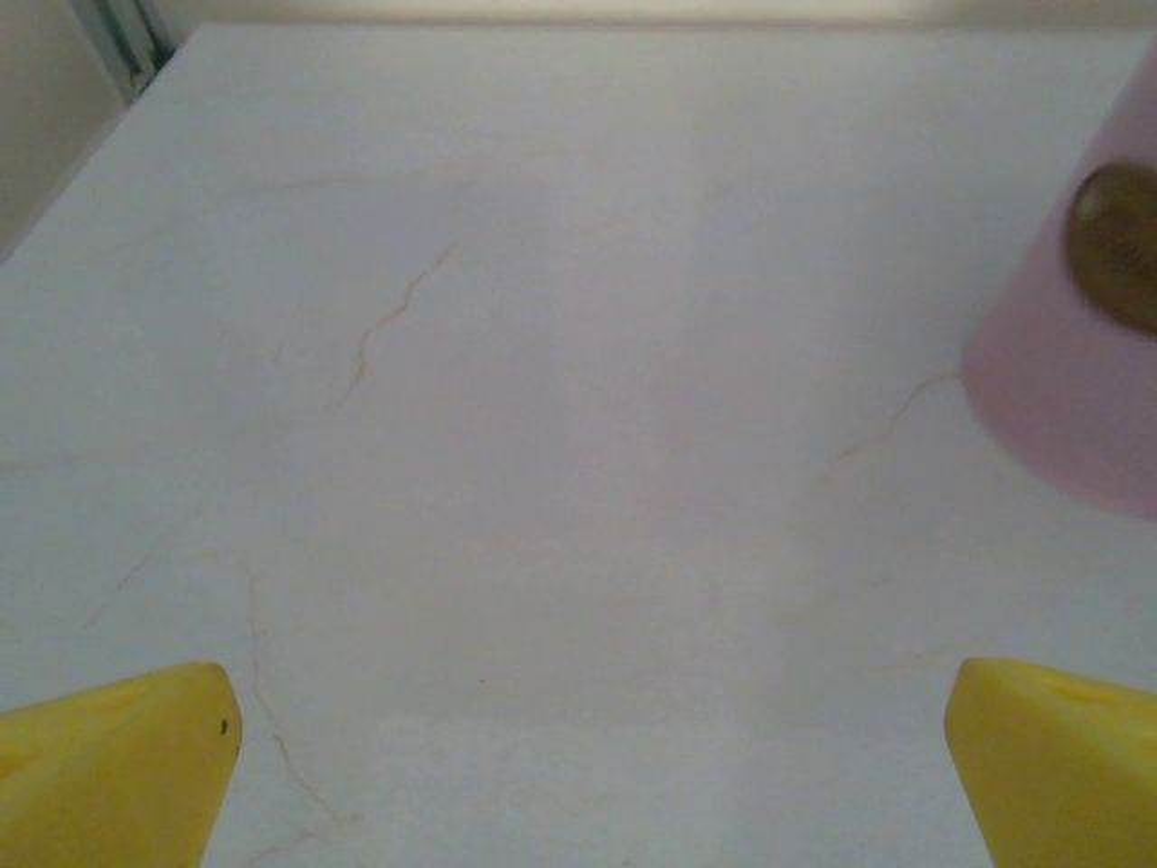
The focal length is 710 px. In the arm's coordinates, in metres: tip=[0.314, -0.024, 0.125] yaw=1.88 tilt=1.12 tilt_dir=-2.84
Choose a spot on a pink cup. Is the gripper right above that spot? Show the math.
Pink cup: pixel (1076, 362)
Where the gripper would land: (589, 842)
Offset right in the image ≈ 0.149 m
Offset up in the image ≈ 0.119 m
Image right, in the arm's axes = (cos(yaw), sin(yaw)) = (cos(1.88), sin(1.88)) = (-0.304, 0.953)
Image up, in the arm's axes = (-sin(yaw), cos(yaw)) = (-0.953, -0.304)
Move = offset right × image right + offset up × image up = 0.149 × (-0.304, 0.953) + 0.119 × (-0.953, -0.304) = (-0.159, 0.106) m
Target = tip + move = (0.314, -0.024) + (-0.159, 0.106) = (0.155, 0.082) m
Distance to move = √((-0.159)² + 0.106²) = 0.191 m
Lined up (within 0.02 m)? 0.191 ≥ 0.02, so no
